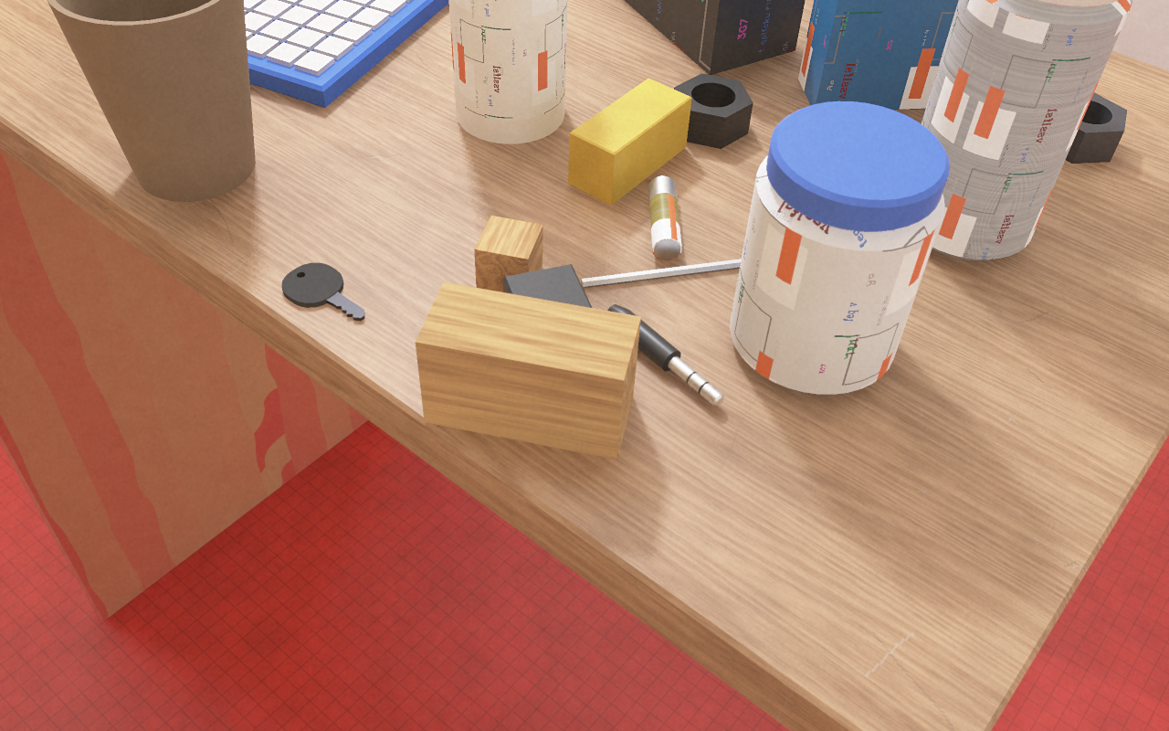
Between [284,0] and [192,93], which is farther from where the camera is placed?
[284,0]

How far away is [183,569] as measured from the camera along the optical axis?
1423 millimetres

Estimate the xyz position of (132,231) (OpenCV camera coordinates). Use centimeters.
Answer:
(-23.1, -6.8, 55.3)

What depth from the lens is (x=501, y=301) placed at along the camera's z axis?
435 millimetres

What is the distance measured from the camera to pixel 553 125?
597 mm

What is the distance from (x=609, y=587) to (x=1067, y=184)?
34.8 centimetres

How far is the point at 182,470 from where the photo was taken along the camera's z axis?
1.343m

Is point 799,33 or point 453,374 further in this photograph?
point 799,33

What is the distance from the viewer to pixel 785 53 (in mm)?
665

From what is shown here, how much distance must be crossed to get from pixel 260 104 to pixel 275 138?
0.115 ft

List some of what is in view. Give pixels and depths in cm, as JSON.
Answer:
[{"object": "cube", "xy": [507, 251], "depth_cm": 49.0}, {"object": "block", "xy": [528, 369], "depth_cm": 41.5}]

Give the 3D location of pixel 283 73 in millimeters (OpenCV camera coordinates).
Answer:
(-169, -163, 606)

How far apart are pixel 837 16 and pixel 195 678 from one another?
43.86 inches

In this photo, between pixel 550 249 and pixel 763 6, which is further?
pixel 763 6

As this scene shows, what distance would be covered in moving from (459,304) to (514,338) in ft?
0.096

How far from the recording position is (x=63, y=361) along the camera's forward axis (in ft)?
3.672

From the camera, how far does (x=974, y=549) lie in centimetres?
41.7

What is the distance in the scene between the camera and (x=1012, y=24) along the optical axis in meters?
0.445
